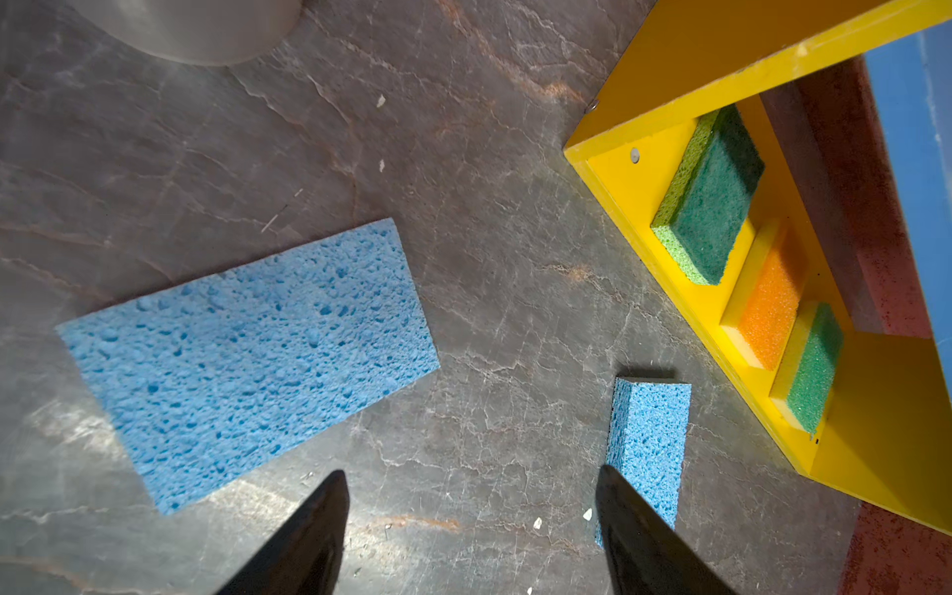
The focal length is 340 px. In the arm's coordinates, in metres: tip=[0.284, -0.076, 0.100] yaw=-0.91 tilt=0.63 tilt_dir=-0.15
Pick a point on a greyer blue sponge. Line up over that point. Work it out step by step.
Greyer blue sponge: at (223, 366)
Going straight down, the gripper lands at: (393, 399)
Offset right in the image ≈ -0.066 m
Offset up in the image ≈ 0.024 m
Image right, in the arm's axes = (cos(yaw), sin(yaw)) = (cos(-0.91), sin(-0.91)) = (0.614, -0.790)
Image up, in the arm's axes = (-sin(yaw), cos(yaw)) = (0.790, 0.614)
Move = offset right · image right + offset up · image up = -0.066 · (0.614, -0.790) + 0.024 · (0.790, 0.614) = (-0.022, 0.067) m
New position = tip + move = (0.284, -0.076) + (-0.022, 0.067) = (0.262, -0.009) m
Distance to move = √((-0.022)² + 0.067²) = 0.071 m
Lined up before the move (within 0.02 m)? 0.071 ≥ 0.02, so no
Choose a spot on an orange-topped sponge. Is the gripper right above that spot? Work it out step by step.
Orange-topped sponge: at (758, 317)
Going straight down, the gripper lands at: (393, 399)
Offset right in the image ≈ 0.314 m
Offset up in the image ≈ 0.023 m
Image right, in the arm's axes = (cos(yaw), sin(yaw)) = (cos(-0.91), sin(-0.91)) = (0.614, -0.790)
Image up, in the arm's axes = (-sin(yaw), cos(yaw)) = (0.790, 0.614)
Move = offset right · image right + offset up · image up = 0.314 · (0.614, -0.790) + 0.023 · (0.790, 0.614) = (0.211, -0.234) m
New position = tip + move = (0.284, -0.076) + (0.211, -0.234) = (0.495, -0.310) m
Distance to move = √(0.211² + (-0.234)²) = 0.315 m
Lined up (within 0.02 m)? 0.315 ≥ 0.02, so no
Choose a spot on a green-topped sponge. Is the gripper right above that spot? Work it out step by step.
Green-topped sponge: at (702, 211)
Going straight down, the gripper lands at: (393, 399)
Offset right in the image ≈ 0.221 m
Offset up in the image ≈ 0.100 m
Image right, in the arm's axes = (cos(yaw), sin(yaw)) = (cos(-0.91), sin(-0.91)) = (0.614, -0.790)
Image up, in the arm's axes = (-sin(yaw), cos(yaw)) = (0.790, 0.614)
Move = offset right · image right + offset up · image up = 0.221 · (0.614, -0.790) + 0.100 · (0.790, 0.614) = (0.215, -0.113) m
New position = tip + move = (0.284, -0.076) + (0.215, -0.113) = (0.499, -0.189) m
Distance to move = √(0.215² + (-0.113)²) = 0.243 m
Lined up (within 0.02 m)? 0.243 ≥ 0.02, so no
